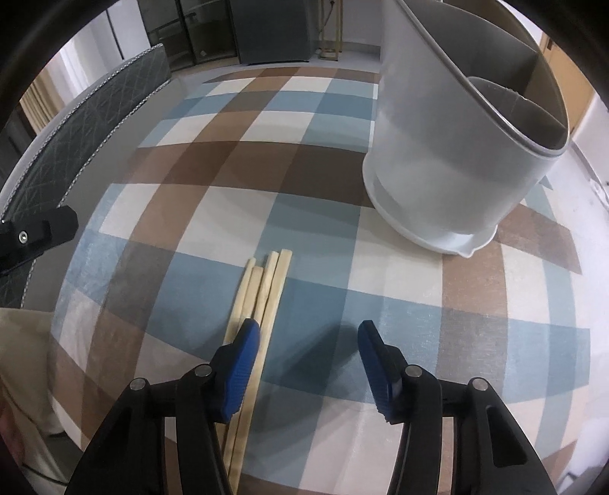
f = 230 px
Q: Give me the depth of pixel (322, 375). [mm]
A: about 116 mm
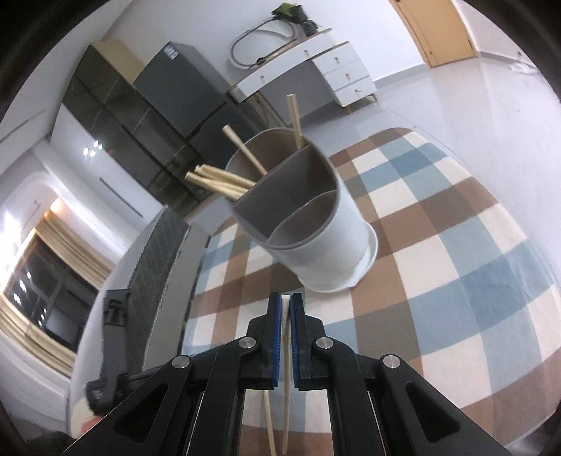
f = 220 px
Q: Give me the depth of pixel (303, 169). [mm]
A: about 211 mm
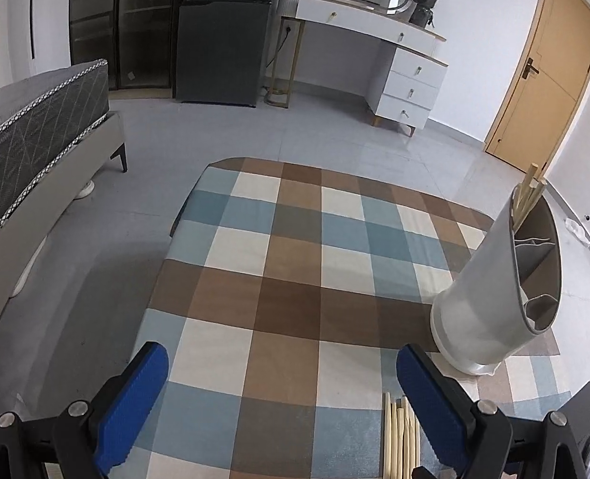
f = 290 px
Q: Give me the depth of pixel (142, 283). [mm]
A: about 639 mm
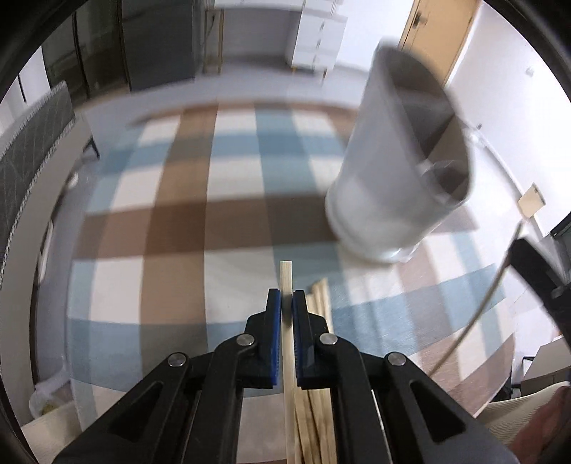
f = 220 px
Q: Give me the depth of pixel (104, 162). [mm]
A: about 236 mm
